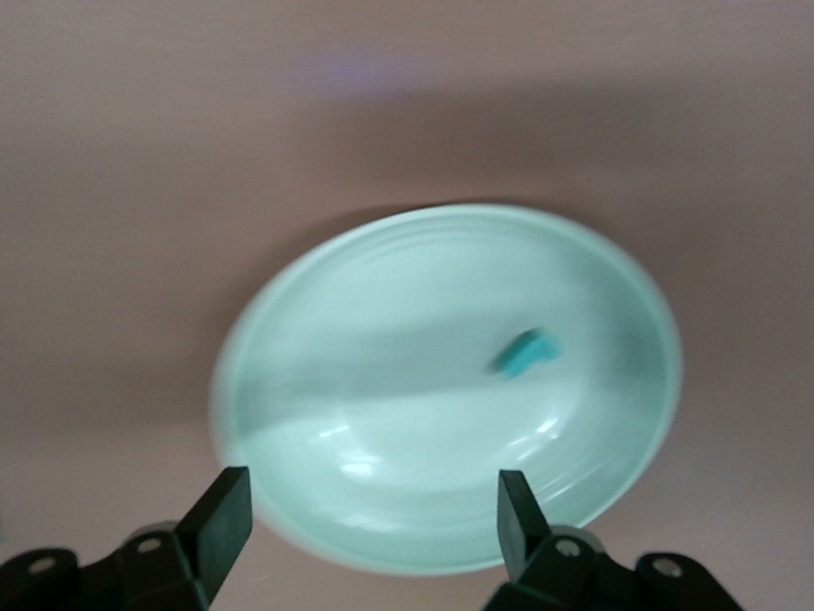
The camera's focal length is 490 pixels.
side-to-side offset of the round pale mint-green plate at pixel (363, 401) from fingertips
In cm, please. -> 1.1 centimetres to the left
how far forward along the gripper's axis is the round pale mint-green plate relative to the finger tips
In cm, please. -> About 7.1 centimetres
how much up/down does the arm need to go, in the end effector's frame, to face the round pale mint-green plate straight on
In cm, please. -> 0.7 centimetres up
